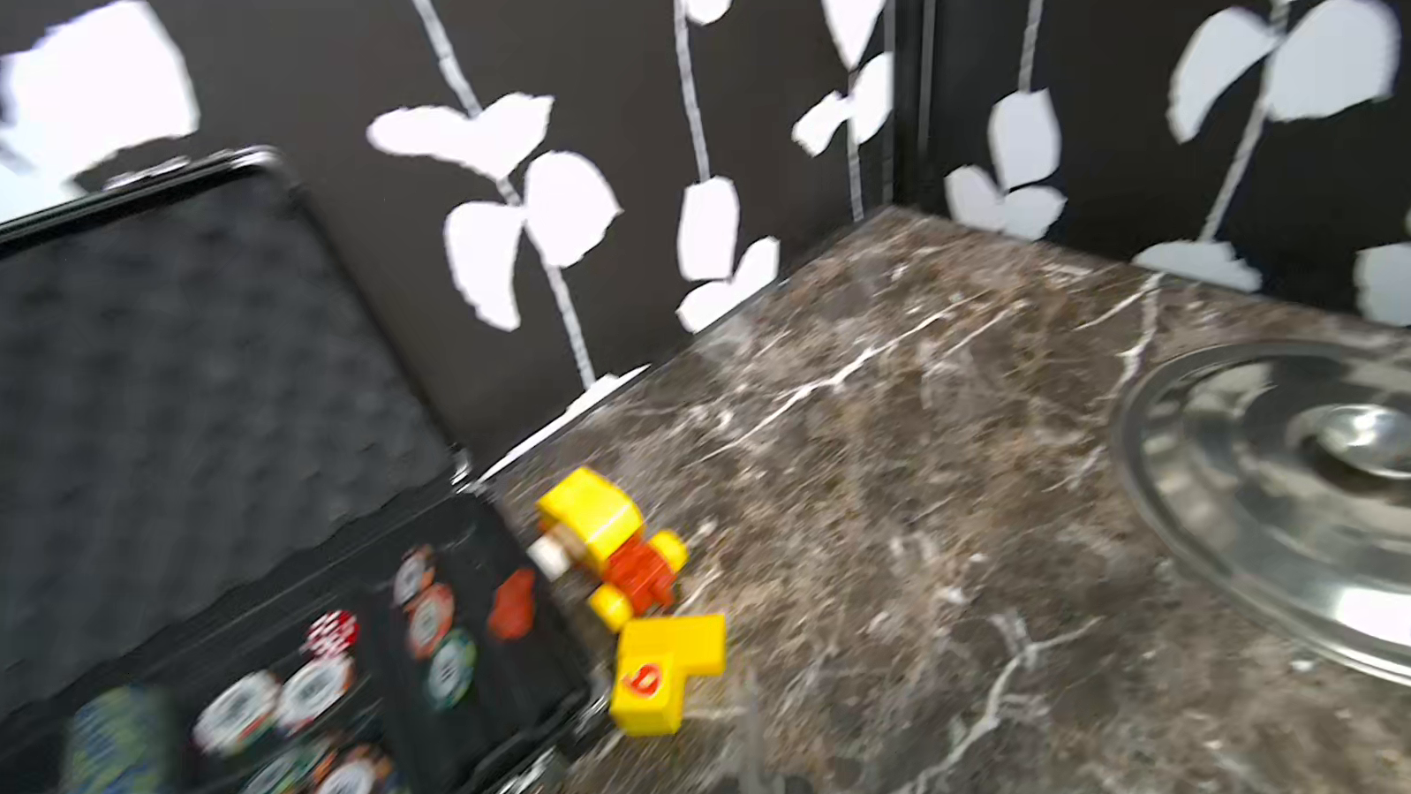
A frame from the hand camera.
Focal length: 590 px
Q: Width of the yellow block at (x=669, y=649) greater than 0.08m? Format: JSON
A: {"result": false}
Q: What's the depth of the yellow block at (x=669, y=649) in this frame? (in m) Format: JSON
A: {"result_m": 0.333}
